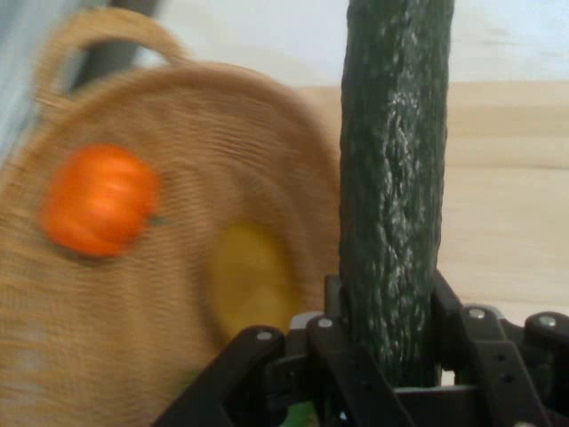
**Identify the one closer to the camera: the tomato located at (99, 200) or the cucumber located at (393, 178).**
The cucumber is the nearer one.

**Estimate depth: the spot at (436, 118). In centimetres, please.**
Looks like 14.9 centimetres.

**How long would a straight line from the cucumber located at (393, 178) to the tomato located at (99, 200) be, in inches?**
9.9 inches

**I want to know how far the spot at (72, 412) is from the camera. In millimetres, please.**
361 millimetres.

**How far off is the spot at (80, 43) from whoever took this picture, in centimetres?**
Around 39.5 centimetres.

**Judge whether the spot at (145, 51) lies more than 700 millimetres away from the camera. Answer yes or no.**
No.

